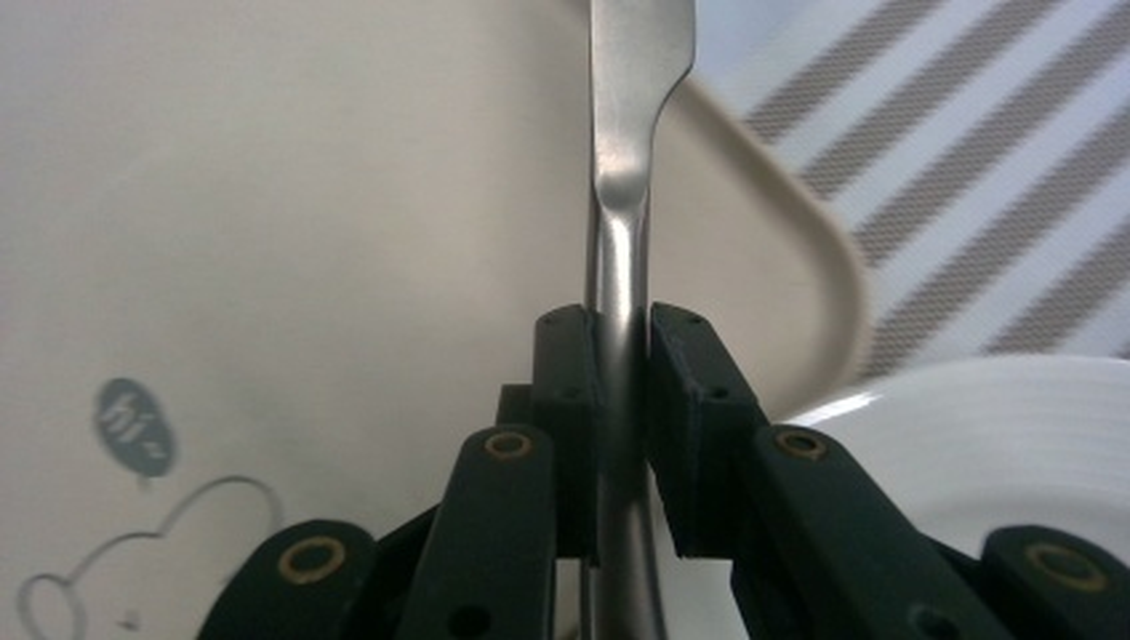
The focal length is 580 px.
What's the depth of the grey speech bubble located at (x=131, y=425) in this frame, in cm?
roughly 16.0 cm
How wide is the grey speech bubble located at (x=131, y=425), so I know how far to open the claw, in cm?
roughly 1.8 cm
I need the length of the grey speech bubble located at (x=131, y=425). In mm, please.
roughly 31 mm
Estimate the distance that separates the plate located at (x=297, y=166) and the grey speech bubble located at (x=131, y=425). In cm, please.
roughly 8.6 cm
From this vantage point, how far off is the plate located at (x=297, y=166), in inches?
roughly 6.7 in
